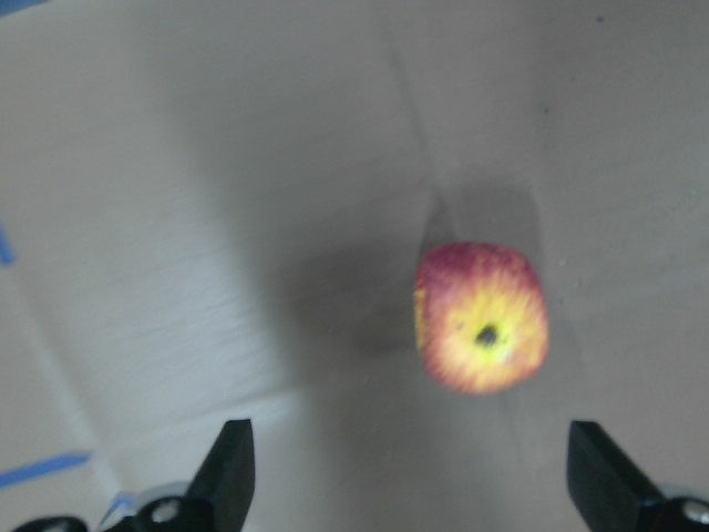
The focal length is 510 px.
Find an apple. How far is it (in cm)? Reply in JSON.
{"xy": [479, 298], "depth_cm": 23.4}
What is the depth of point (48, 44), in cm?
27.4
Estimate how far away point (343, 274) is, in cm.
29.6
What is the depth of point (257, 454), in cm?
31.6
